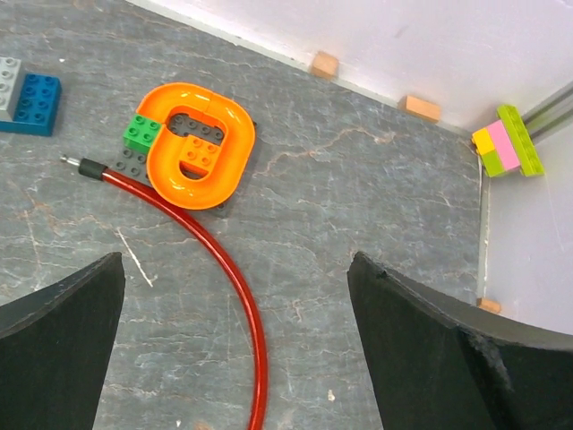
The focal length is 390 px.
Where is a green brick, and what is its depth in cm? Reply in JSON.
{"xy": [143, 129], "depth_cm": 40.0}
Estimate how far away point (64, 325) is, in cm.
9.7
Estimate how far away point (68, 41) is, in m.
0.458
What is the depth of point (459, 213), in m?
0.477
